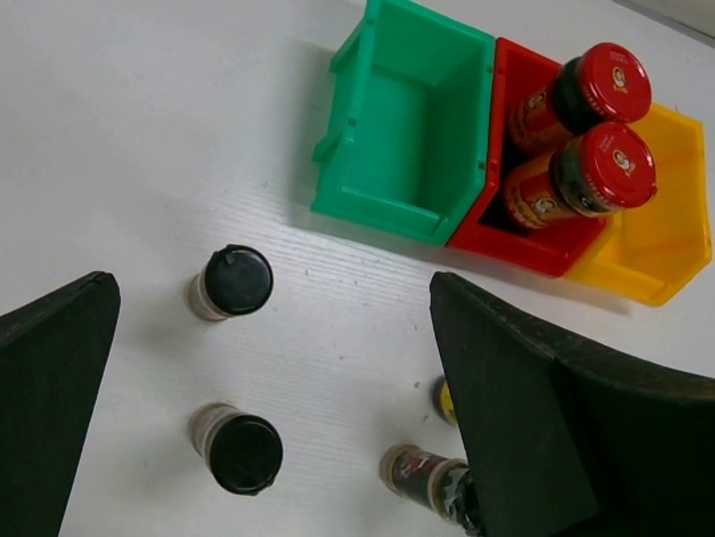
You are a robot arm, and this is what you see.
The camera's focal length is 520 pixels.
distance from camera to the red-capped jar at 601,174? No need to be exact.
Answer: 36 centimetres
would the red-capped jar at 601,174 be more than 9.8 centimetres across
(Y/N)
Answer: N
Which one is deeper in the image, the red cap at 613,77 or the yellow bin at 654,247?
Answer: the yellow bin
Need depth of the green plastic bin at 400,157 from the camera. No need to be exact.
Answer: 47 centimetres
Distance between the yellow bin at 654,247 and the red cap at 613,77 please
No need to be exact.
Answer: 21 centimetres
